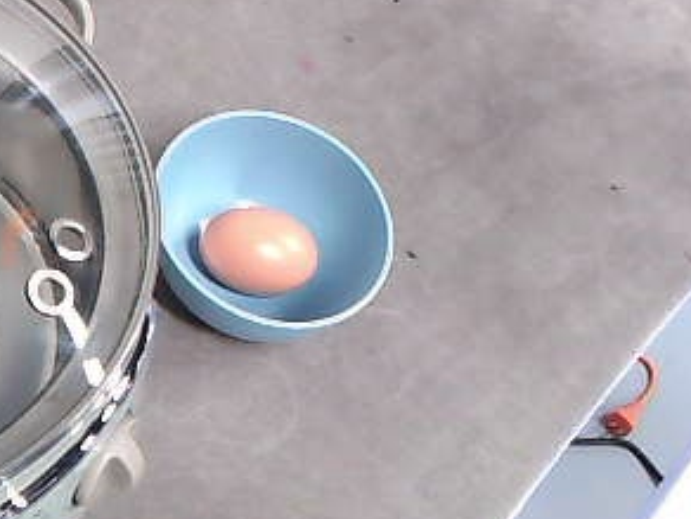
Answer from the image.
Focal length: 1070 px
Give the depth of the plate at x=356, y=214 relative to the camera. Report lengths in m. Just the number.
0.541
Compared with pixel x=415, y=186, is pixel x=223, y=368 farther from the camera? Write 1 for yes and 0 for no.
0
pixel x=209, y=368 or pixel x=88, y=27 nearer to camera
pixel x=88, y=27
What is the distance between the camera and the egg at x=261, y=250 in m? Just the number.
0.511
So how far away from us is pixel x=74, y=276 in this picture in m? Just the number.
0.392
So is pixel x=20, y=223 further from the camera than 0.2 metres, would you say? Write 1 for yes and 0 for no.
1
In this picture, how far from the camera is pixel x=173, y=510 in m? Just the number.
0.475
